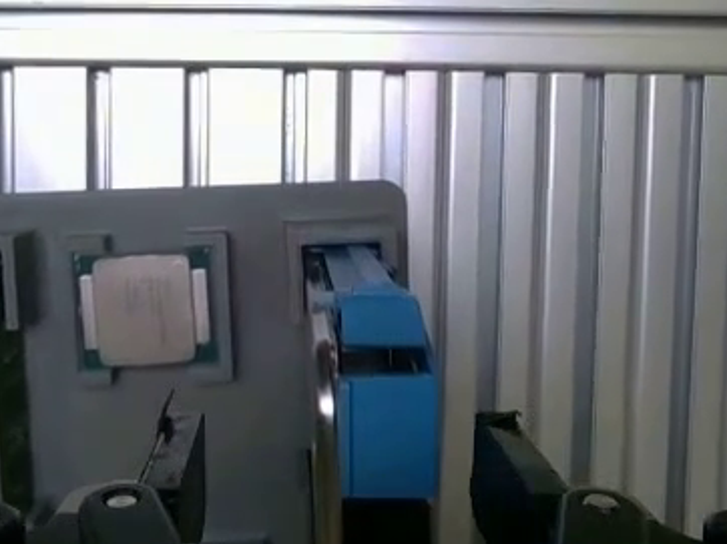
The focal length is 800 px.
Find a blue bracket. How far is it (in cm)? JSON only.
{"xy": [386, 404], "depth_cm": 16.4}
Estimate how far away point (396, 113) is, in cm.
31.8
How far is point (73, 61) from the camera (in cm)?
31.8
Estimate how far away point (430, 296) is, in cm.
31.8
